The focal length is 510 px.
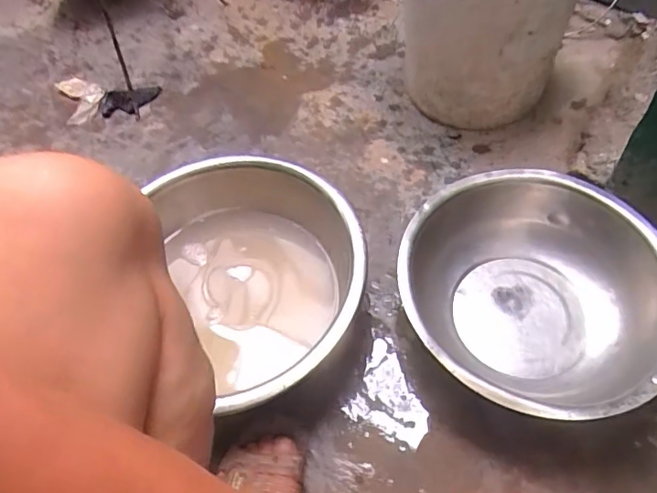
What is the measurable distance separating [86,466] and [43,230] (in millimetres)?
133

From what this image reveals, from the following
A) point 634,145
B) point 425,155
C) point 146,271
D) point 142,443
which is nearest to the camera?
point 142,443

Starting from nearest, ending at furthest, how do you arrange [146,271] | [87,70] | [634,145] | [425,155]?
[146,271]
[634,145]
[425,155]
[87,70]

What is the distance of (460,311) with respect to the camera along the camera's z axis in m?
0.744

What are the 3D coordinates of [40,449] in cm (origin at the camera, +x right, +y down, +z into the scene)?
(-13.1, 9.3, 24.3)

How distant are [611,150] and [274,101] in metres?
0.622

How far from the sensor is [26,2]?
134.4 cm

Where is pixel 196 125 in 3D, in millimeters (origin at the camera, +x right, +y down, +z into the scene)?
(-254, -233, 999)

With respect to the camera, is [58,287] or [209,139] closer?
[58,287]

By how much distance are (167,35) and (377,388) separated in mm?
960

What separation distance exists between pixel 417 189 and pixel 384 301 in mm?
220

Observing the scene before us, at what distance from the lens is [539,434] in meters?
0.638

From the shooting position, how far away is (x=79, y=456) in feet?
0.828

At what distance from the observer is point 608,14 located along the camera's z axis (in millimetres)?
1095

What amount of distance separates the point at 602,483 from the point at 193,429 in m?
0.503

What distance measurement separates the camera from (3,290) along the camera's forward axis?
0.972 feet

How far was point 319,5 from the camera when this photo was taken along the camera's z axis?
1232 millimetres

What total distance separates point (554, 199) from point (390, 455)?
0.424m

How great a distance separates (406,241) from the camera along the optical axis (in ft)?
2.189

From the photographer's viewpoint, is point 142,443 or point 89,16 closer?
point 142,443

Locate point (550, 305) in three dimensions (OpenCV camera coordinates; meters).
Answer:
(0.319, 0.085, 0.726)

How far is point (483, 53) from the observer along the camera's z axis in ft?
2.685

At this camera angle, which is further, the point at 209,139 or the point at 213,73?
the point at 213,73
